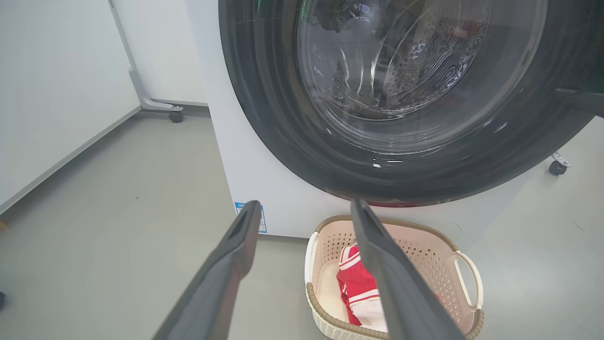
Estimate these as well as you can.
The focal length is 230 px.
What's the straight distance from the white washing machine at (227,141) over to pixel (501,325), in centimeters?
63.7cm

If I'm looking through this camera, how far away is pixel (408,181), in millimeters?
364mm

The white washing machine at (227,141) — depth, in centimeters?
39.7cm

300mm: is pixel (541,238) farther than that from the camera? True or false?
true

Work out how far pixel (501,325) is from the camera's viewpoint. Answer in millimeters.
440mm

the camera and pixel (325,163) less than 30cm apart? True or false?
false

